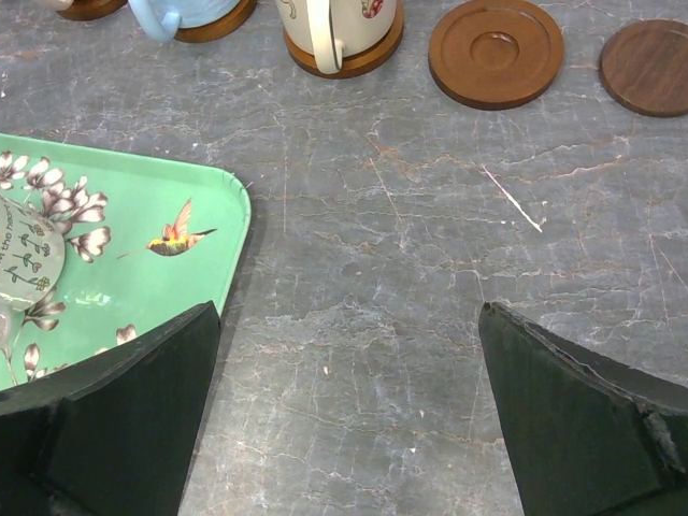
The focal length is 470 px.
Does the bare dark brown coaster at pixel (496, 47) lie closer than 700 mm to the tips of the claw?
yes
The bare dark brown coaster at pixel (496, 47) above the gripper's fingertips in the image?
yes
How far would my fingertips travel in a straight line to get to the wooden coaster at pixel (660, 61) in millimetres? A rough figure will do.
370 mm
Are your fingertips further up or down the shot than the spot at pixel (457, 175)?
down
